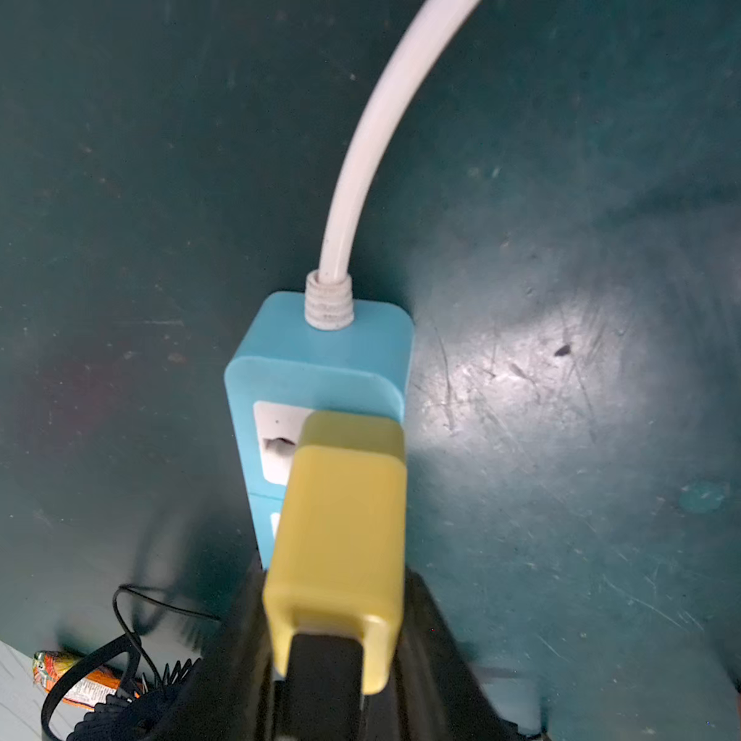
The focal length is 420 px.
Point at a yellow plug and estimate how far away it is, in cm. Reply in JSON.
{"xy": [336, 569], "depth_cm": 7.1}
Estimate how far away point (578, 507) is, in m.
0.15
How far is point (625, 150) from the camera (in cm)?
8.9
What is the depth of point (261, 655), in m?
0.07
